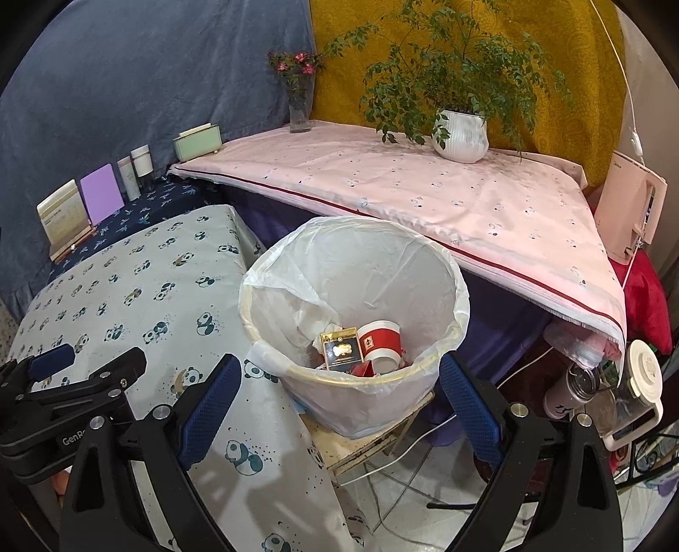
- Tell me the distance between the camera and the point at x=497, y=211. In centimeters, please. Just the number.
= 36.0
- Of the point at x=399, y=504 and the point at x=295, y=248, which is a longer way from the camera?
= point at x=399, y=504
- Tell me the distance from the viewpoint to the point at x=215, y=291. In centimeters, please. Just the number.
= 29.1
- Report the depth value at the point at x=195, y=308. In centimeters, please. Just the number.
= 27.2
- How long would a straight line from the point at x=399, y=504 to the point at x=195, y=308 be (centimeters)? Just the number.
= 82.9
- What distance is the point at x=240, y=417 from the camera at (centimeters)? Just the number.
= 17.8
